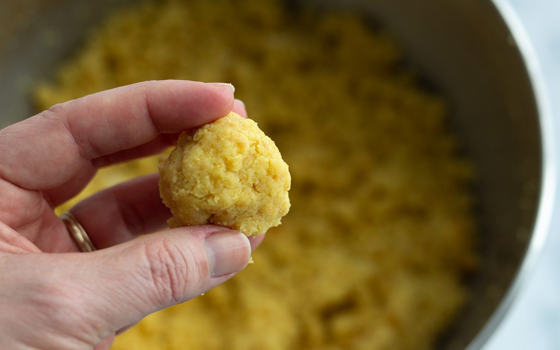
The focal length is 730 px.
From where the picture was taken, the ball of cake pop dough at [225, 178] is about 7.6 in away.
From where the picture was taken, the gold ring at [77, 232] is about 9.5 in away.
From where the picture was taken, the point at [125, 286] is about 7.1 in away.
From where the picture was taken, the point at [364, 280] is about 12.5 in away.
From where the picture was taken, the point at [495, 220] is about 12.5 in away.
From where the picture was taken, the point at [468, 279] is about 12.6 in away.
